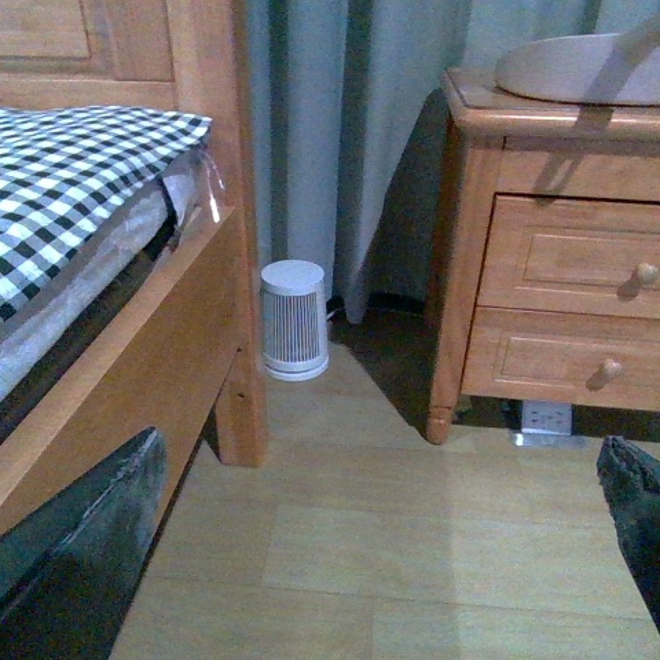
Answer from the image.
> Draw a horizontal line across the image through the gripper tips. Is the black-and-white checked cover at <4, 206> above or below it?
The black-and-white checked cover at <4, 206> appears above the gripper tips in the image.
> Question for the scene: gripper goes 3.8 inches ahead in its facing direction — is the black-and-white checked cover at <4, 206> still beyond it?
Yes.
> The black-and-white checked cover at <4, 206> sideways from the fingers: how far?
Roughly 7.1 inches left for the black-and-white checked cover at <4, 206>.
